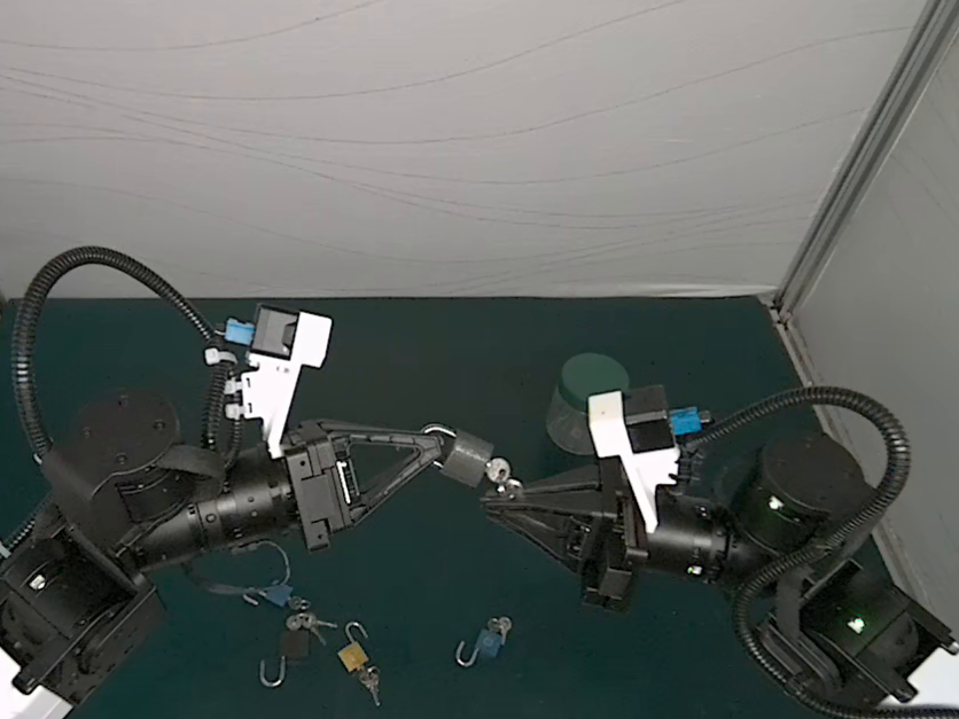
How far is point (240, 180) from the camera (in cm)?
110.7
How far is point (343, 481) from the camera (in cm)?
51.8
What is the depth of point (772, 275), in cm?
126.8
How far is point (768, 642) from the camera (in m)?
0.518
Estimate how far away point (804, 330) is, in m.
1.282
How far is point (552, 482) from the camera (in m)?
0.574
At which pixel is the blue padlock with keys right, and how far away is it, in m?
(490, 640), 0.903 m
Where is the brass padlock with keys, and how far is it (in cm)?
(353, 658), 89.2 cm
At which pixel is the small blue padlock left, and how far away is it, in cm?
(279, 594), 94.0 cm
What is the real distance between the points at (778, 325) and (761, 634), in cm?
85.1
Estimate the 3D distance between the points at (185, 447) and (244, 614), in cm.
54.6
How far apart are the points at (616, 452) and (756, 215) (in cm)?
81.4
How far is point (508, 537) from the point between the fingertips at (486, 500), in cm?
2.9
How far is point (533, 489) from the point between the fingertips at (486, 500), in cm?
3.5
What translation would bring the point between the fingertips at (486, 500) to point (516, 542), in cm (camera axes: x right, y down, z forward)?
2.0, 2.9, -0.4
